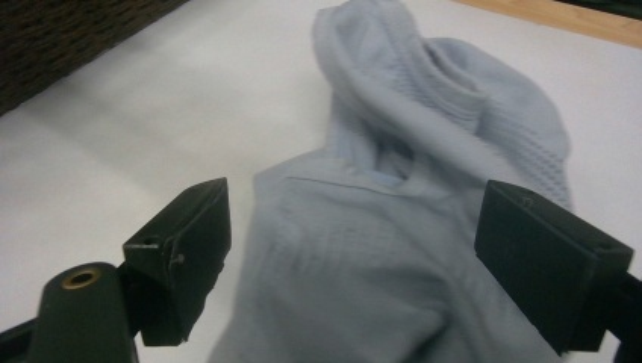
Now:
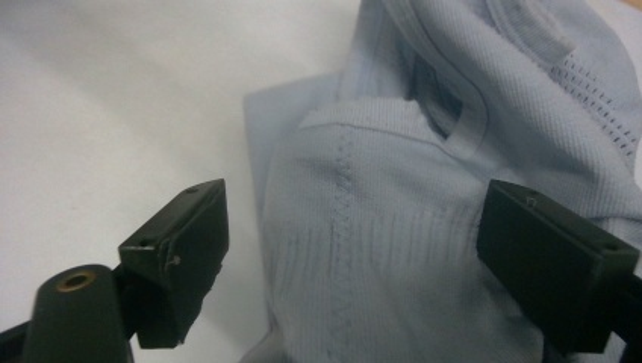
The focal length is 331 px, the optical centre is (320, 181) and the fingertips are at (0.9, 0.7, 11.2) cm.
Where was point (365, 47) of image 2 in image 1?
[340, 125]
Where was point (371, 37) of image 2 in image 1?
[343, 118]
